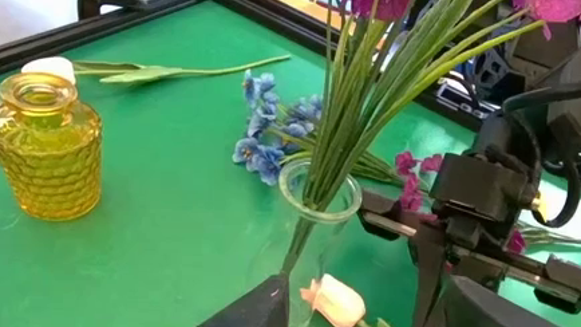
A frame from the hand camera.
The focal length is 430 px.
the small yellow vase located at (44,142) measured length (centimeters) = 11.2
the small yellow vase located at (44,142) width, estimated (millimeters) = 75
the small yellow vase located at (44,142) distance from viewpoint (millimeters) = 296
